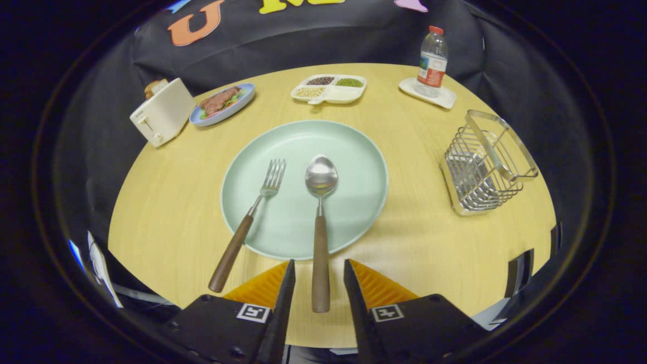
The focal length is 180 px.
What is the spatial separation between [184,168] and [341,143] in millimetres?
307

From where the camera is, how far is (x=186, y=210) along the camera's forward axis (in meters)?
0.218

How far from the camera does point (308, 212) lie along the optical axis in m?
0.198

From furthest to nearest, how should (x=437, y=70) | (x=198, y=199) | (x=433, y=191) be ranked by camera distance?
1. (x=437, y=70)
2. (x=198, y=199)
3. (x=433, y=191)

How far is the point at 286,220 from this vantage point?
0.194 metres

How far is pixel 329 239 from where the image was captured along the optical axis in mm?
172

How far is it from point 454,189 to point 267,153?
0.850 ft

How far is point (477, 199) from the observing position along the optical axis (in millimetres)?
142

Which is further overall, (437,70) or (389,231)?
(437,70)

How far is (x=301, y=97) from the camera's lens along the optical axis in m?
0.339

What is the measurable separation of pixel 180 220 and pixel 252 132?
0.224 meters

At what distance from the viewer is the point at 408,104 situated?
1.050 feet

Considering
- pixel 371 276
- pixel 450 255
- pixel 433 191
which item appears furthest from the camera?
pixel 433 191

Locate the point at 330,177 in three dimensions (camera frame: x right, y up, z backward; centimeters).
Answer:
(0.9, 0.7, -22.0)

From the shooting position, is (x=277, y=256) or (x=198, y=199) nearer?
(x=277, y=256)

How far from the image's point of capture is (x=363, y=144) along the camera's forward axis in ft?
0.752

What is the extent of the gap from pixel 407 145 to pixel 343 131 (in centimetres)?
10.2

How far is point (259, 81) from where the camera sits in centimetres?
50.9

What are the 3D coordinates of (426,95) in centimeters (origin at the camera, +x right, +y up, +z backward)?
(24.6, 24.0, -32.9)

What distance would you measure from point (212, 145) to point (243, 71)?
0.576m

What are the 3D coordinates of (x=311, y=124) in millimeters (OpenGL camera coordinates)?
(-19, 99, -259)

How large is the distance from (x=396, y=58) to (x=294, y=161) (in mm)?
795

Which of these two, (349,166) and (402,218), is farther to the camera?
(349,166)
